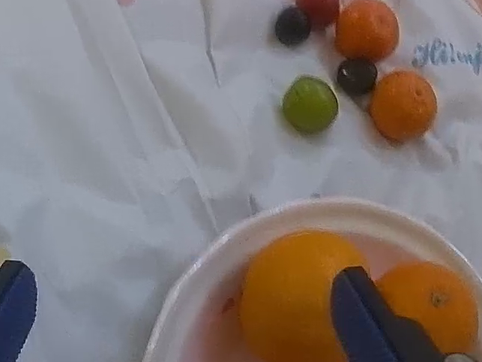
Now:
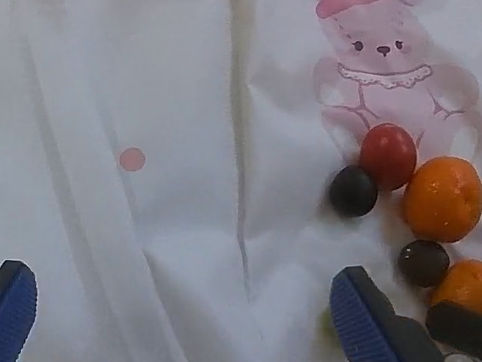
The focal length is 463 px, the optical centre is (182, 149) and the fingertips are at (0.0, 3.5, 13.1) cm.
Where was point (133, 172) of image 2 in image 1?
[128, 7]
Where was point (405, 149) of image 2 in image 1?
out of view
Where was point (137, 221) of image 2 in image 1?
[134, 35]
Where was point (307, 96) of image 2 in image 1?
out of view
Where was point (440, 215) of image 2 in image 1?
[362, 32]
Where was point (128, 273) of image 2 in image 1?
[129, 67]
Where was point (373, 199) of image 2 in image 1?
[308, 31]
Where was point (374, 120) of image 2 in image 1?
out of view
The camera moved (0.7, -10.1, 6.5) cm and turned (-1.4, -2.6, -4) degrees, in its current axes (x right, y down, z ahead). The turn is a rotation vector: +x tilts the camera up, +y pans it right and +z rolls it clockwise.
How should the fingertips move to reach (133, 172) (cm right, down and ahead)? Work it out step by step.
In image 1: (128, 7)
Lens distortion: small
Without the rotation = (128, 7) rotated by (1.4, 2.6, 4) degrees = (159, -8)
Shift in y = -8 − 172 = -180 px
Pixels from centre = -8 − 149 = -157 px
Depth = (focal length × move down − pixels from centre × move ahead) ÷ shift = (463 × (-10.1) − (-157) × 6.5) ÷ (-180) = (-4676.3 − (-1020.5)) ÷ (-180) = -3655.8 ÷ (-180) = 20.3 cm
Right of the camera = (x − centre x) × depth ÷ focal length = (133 − 182) × 20.3 ÷ 463 = -2.1 cm
Down from the camera = (y − centre y) × depth ÷ focal length = (172 − 149) × 20.3 ÷ 463 = 1.0 cm
From the fingertips = (right, down, depth) − fingertips = (-2.1, 1.0, 20.3) − (0.0, 3.5, 13.1) = (-2.1, -2.5, 7.2) cm
Is that point where the fingertips would close? no
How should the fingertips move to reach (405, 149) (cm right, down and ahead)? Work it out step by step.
In image 1: out of view, so can't triangulate
Estimated depth ≈ 21.0 cm
Right of the camera ≈ 11.0 cm
Down from the camera ≈ 0.0 cm
From the fingertips = (right, down, depth) − fingertips = (11.0, 0.0, 21.0) − (0.0, 3.5, 13.1) = (11.0, -3.5, 7.9) cm
Is that point where the fingertips would close? no
